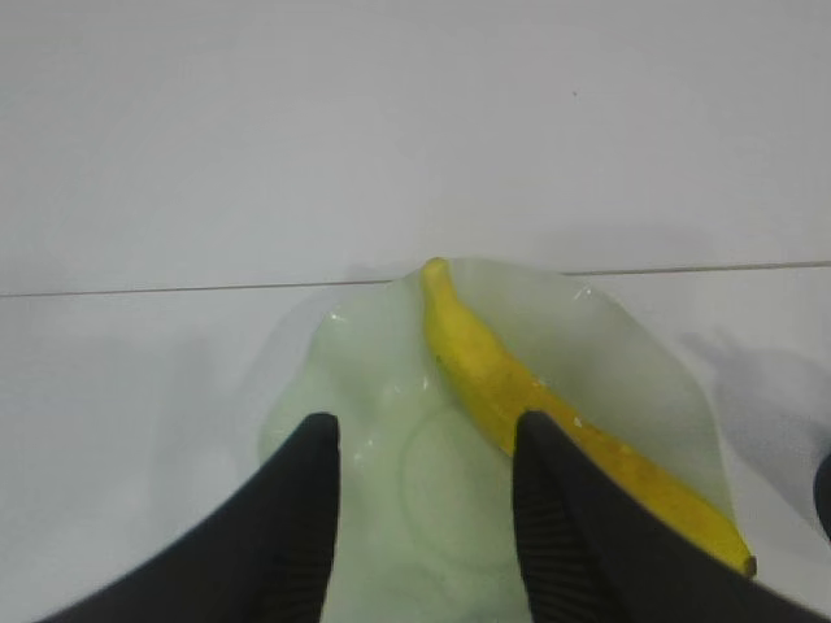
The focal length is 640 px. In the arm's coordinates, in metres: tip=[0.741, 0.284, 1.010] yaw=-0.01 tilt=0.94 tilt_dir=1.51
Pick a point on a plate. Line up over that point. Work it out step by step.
Plate: at (622, 377)
Spot straight below the gripper: (386, 610)
Error right in the image ≈ 0.121 m
Error up in the image ≈ 0.109 m
Image right, in the arm's axes = (cos(yaw), sin(yaw)) = (cos(-0.01), sin(-0.01)) = (1.000, -0.010)
Image up, in the arm's axes = (-sin(yaw), cos(yaw)) = (0.010, 1.000)
Move = error right × image right + error up × image up = 0.121 × (1.000, -0.010) + 0.109 × (0.010, 1.000) = (0.122, 0.108) m
New position = tip + move = (0.741, 0.284) + (0.122, 0.108) = (0.863, 0.392) m
Distance to move = √(0.122² + 0.108²) = 0.163 m
Lined up before the move (within 0.02 m)? 0.163 ≥ 0.02, so no
